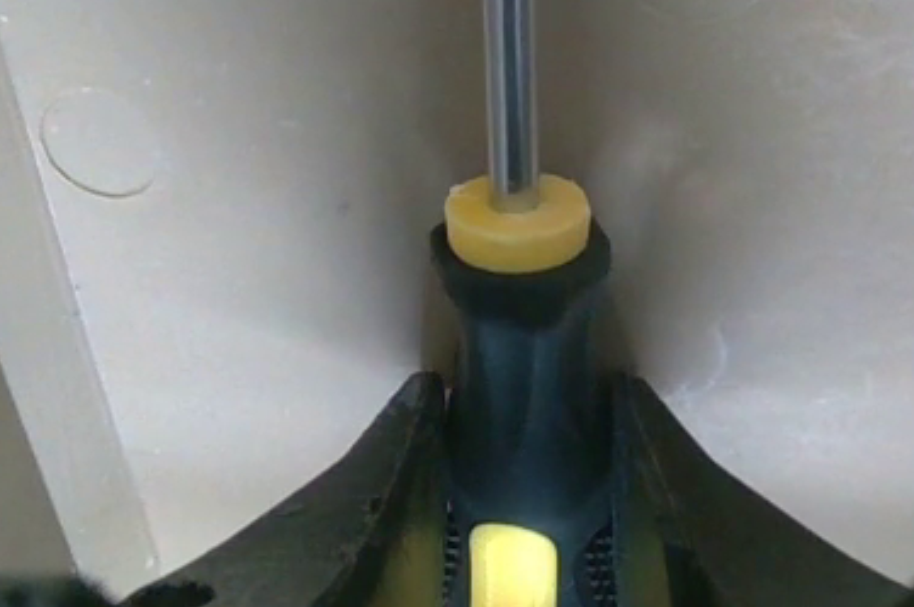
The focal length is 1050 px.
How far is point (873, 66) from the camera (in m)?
0.12
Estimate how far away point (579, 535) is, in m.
0.13
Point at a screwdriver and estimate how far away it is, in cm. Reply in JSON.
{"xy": [523, 258], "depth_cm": 11.5}
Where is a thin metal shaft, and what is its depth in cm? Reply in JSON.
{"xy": [516, 144], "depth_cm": 11.6}
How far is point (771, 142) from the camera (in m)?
0.13
